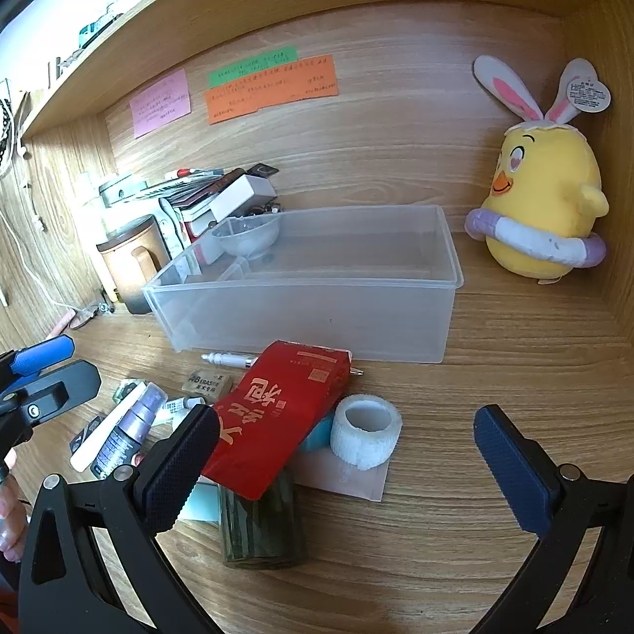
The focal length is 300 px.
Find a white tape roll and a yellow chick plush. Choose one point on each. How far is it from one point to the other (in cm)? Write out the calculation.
White tape roll: pixel (364, 414), depth ≈ 17.0 cm
Yellow chick plush: pixel (545, 201), depth ≈ 21.2 cm
Gap across the image ≈ 23.5 cm
Depth gap = 21.2 - 17.0 = 4.2 cm
Straight-line distance = sqrt(gap across the image^2 + depth gap^2) = sqrt(23.5^2 + 4.2^2) = 23.9 cm
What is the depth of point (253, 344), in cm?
24.9
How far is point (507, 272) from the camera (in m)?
0.31
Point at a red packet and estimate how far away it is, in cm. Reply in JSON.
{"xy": [293, 384], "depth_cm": 16.9}
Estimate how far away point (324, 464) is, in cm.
16.0
